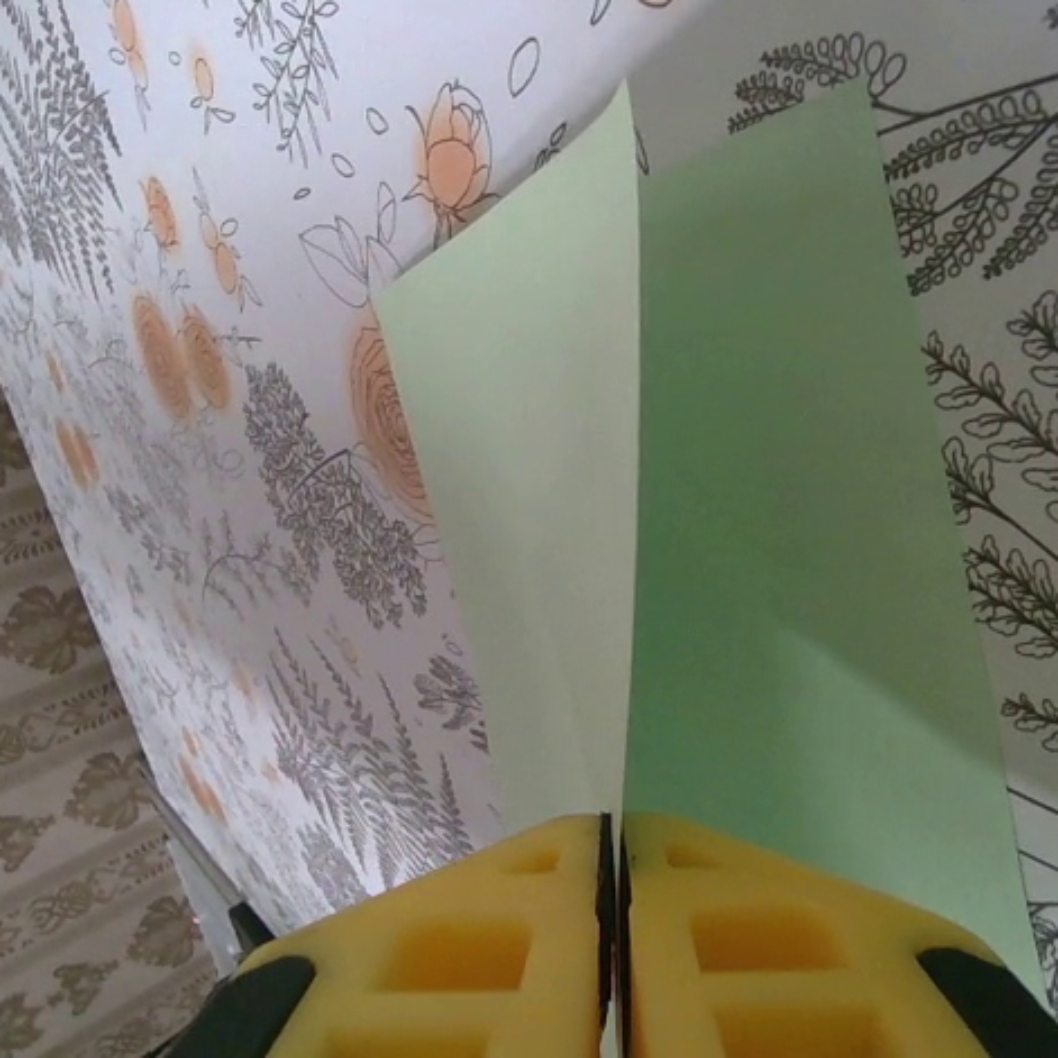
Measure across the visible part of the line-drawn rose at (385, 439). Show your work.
Actual size ≈ 3.6 cm
Endpoints: (357, 334), (404, 505)
Size in pixels = √((404 − 357)² + (505 − 334)²) = 177 px
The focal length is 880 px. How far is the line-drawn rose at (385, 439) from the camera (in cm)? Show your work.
Depth = focal length × actual size / size in pixels = 880 × 3.6 / 177 = 17.9 cm
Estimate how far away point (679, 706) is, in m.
0.135
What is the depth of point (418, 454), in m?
0.168
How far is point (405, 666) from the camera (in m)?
0.212
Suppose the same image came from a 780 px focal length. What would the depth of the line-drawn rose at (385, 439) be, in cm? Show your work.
Depth = focal length × actual size / size in pixels = 780 × 3.6 / 177 = 15.9 cm
